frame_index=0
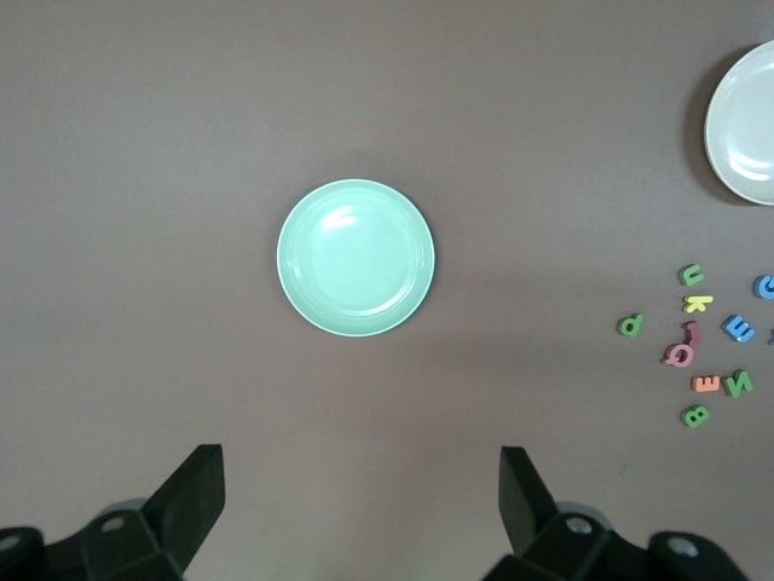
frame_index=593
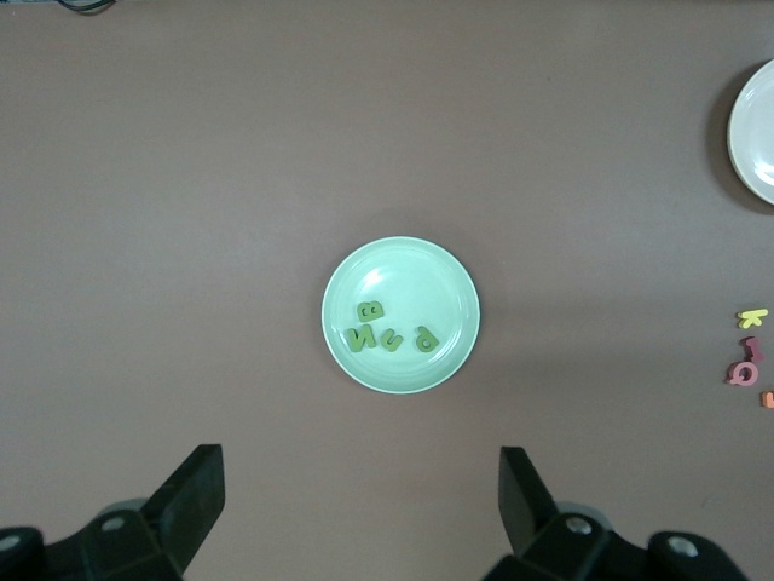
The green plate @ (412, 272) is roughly 20.0 cm across.
